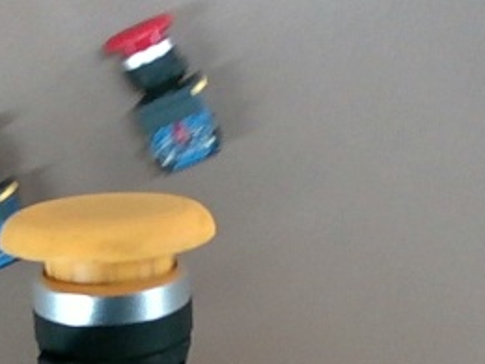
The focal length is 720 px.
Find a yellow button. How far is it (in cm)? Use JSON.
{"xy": [92, 239], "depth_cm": 12.4}
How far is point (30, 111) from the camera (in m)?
0.411
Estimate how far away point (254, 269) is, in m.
0.431
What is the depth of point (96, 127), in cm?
41.2
